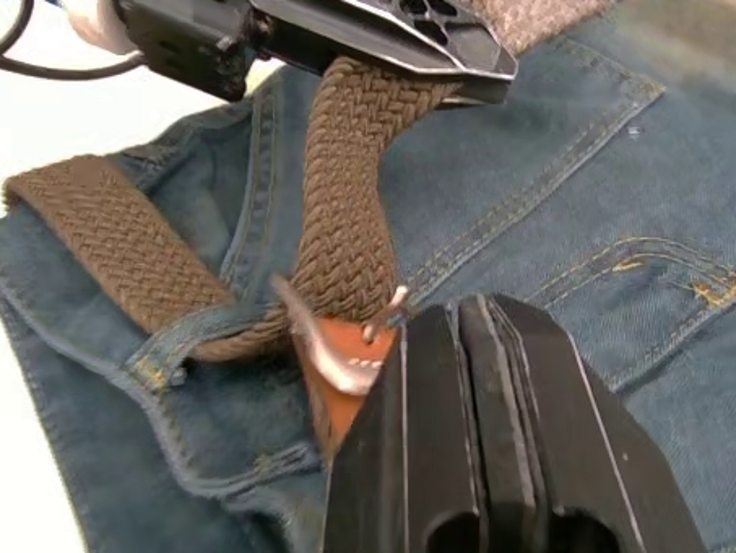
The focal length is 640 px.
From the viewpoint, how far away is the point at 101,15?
0.179 meters

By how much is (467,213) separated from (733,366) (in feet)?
0.328

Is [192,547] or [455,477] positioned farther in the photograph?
[192,547]

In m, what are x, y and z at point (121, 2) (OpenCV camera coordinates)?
(-0.064, -0.071, 0.174)

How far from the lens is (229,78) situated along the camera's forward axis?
0.190 meters

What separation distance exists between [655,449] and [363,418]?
0.030 m

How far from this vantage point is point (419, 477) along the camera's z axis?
0.060 meters

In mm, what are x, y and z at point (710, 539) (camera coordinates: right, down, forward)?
(84, 64, 146)

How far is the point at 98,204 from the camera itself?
221 millimetres

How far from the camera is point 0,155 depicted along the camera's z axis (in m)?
0.322

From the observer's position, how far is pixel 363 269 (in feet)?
0.537

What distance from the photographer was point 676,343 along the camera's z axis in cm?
18.0

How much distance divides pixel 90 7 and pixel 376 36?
0.076m

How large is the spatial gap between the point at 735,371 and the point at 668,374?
18mm

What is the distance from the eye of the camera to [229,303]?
7.95 inches

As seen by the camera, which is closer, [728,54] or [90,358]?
[90,358]

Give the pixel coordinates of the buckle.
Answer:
[377, 322]
